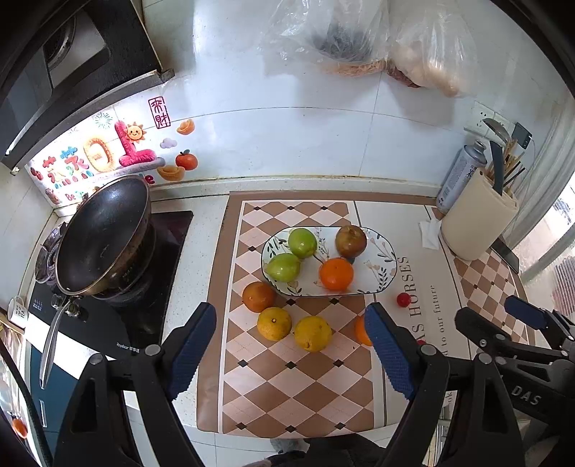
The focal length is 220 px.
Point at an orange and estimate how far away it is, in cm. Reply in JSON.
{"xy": [336, 273], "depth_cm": 37.8}
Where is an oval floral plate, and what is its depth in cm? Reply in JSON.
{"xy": [376, 265], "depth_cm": 43.7}
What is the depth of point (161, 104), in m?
0.347
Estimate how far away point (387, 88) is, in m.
0.334
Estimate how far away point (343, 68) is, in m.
0.277
